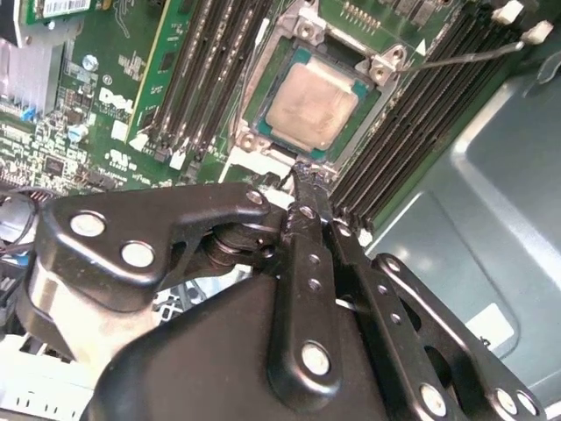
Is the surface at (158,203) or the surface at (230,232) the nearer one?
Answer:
the surface at (158,203)
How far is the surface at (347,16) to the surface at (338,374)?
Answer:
around 6.9in
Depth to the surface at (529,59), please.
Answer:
around 7.3in
